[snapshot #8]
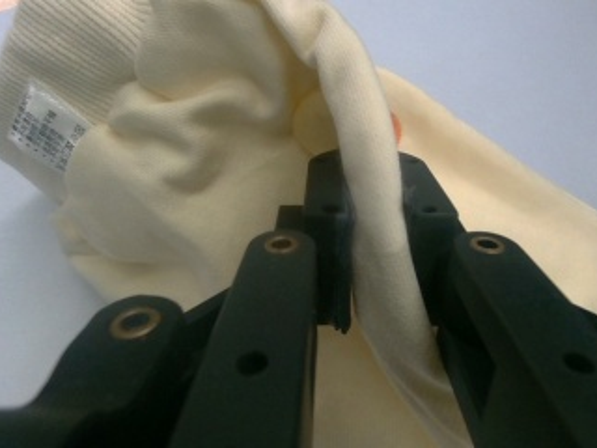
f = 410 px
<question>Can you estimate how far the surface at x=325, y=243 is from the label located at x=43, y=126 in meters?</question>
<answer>Roughly 0.091 meters.</answer>
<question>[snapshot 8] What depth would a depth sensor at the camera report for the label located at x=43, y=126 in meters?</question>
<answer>Roughly 0.121 meters.</answer>
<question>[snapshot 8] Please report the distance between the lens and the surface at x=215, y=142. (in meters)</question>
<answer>Roughly 0.120 meters.</answer>
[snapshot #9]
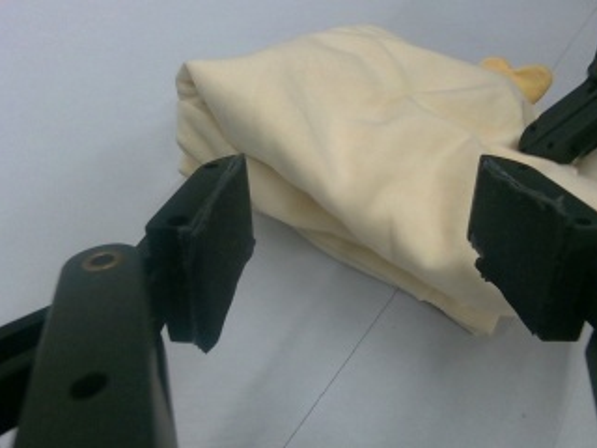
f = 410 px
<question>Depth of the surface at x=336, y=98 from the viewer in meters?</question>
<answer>Roughly 0.177 meters.</answer>
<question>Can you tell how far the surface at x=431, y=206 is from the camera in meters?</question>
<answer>Roughly 0.148 meters.</answer>
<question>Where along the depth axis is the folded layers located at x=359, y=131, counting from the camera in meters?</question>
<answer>Roughly 0.165 meters.</answer>
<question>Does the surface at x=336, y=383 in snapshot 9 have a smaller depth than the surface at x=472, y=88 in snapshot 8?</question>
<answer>Yes.</answer>
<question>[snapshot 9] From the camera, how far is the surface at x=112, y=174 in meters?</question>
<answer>Roughly 0.214 meters.</answer>
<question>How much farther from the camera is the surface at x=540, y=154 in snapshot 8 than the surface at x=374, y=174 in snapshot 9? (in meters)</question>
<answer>0.083 meters.</answer>
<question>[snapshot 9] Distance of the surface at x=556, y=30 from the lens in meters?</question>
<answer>Roughly 0.326 meters.</answer>
